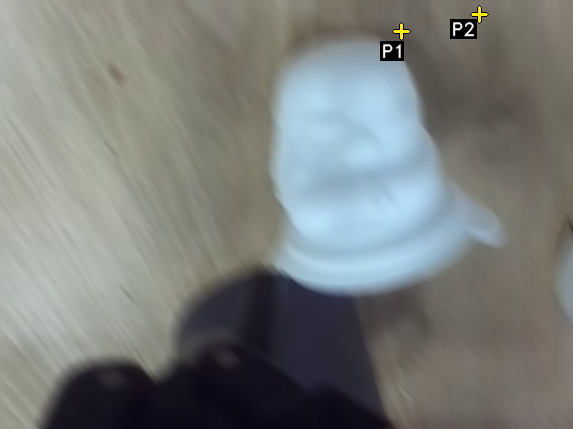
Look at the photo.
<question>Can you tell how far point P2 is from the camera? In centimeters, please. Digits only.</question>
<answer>23.2</answer>
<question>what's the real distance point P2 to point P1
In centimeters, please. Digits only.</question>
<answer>3.0</answer>
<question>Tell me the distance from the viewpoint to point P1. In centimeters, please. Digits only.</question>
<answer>23.1</answer>
